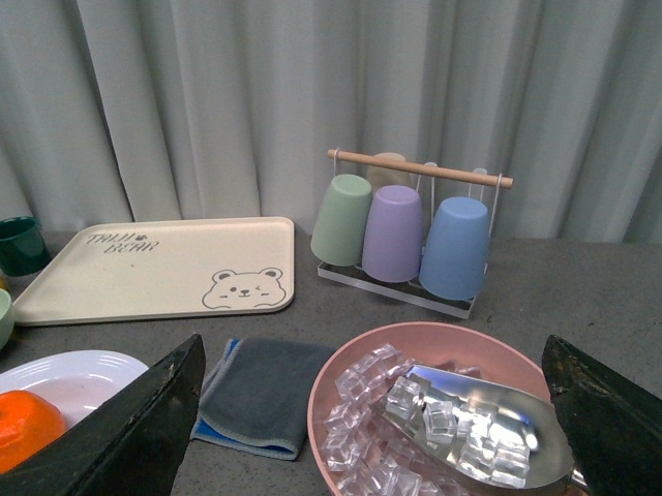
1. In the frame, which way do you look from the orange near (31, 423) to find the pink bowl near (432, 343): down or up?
Up.
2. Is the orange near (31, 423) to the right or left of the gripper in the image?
Left.
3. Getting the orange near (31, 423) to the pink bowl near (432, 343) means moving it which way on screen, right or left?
Right.
